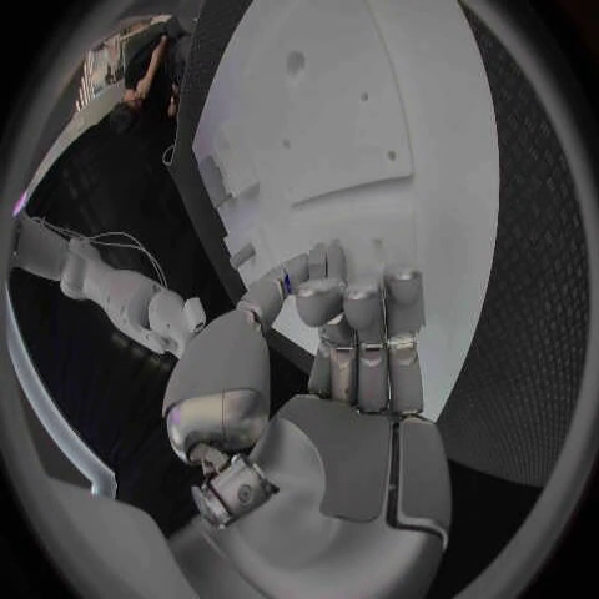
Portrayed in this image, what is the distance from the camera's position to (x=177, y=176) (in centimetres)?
39.7

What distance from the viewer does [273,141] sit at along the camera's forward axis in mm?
126

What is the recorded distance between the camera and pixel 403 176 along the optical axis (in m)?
0.081

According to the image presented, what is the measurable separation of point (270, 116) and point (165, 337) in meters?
0.353

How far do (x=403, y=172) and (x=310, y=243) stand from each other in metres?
0.098

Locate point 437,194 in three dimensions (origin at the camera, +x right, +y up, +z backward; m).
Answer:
(0.078, 0.049, -0.072)

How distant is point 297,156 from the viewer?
0.115 m

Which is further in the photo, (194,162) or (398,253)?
(194,162)

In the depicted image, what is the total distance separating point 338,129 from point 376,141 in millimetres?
25

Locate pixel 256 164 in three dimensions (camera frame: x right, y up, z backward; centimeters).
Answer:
(-4.9, 11.8, -15.7)

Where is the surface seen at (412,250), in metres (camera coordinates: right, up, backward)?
(0.071, 0.026, -0.094)

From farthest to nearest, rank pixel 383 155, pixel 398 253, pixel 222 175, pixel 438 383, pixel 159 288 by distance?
pixel 159 288, pixel 222 175, pixel 438 383, pixel 398 253, pixel 383 155

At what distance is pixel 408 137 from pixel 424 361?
15.2 cm

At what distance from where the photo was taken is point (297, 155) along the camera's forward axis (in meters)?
0.115

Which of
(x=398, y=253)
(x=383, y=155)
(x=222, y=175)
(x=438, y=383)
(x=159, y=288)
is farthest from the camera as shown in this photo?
(x=159, y=288)

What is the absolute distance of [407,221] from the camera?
8.7 centimetres

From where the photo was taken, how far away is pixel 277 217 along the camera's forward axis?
18.2cm

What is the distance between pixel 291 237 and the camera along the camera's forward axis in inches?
6.96

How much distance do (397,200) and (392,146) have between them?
2.8cm

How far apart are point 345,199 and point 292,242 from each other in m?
0.077

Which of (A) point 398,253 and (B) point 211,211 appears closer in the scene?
(A) point 398,253

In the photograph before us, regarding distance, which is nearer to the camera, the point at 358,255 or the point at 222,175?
the point at 358,255

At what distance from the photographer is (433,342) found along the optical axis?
0.120m
